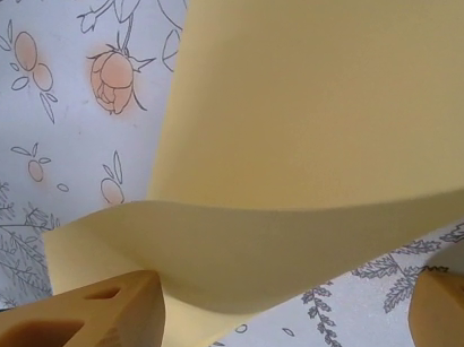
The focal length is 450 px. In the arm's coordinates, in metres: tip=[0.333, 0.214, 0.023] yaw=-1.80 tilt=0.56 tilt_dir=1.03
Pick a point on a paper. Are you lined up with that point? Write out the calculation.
Paper: pixel (379, 110)
Where the gripper would land: (313, 270)
Error right in the image ~ 0.014 m
Error up in the image ~ 0.040 m
Image right, in the arm's axes = (cos(yaw), sin(yaw)) = (cos(-1.80), sin(-1.80)) = (-0.227, -0.974)
Image up, in the arm's axes = (-sin(yaw), cos(yaw)) = (0.974, -0.227)
Move = error right * image right + error up * image up = 0.014 * (-0.227, -0.974) + 0.040 * (0.974, -0.227) = (0.036, -0.023) m
New position = tip + move = (0.333, 0.214) + (0.036, -0.023) = (0.369, 0.191) m
Length of the move = sqrt(0.036**2 + (-0.023)**2) = 0.043 m
Lined up (within 0.02 m)? 0.043 >= 0.02, so no
